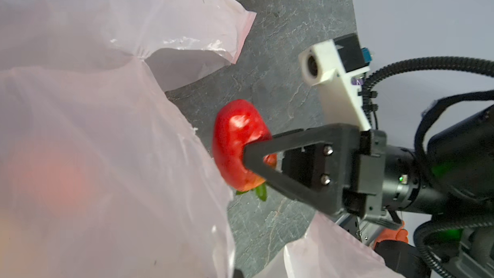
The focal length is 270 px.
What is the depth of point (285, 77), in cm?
42.7
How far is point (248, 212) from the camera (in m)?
0.366
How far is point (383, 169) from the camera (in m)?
0.180
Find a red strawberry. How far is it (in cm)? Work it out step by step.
Location: (240, 147)
Edge pixels: (234, 187), (247, 101)
Size in the image = √((247 − 234)² + (187 − 101)²) = 87 px
Actual size ≈ 6.2 cm
Distance = focal length × actual size ÷ size in the image = 270 × 6.2 ÷ 87 = 19.2 cm
